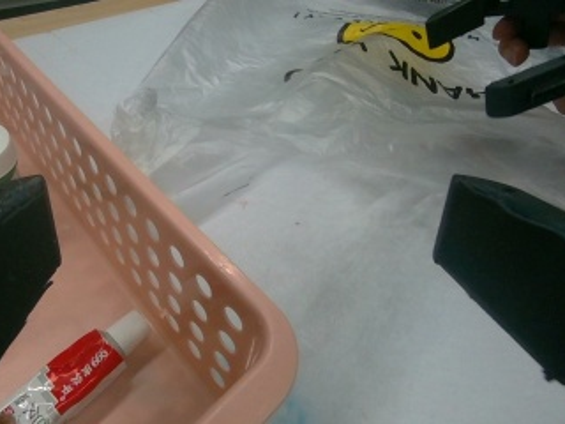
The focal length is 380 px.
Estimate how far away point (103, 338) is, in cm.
16.1
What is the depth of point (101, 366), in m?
0.15
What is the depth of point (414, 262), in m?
0.23
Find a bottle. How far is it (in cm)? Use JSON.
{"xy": [67, 384], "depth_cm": 15.0}
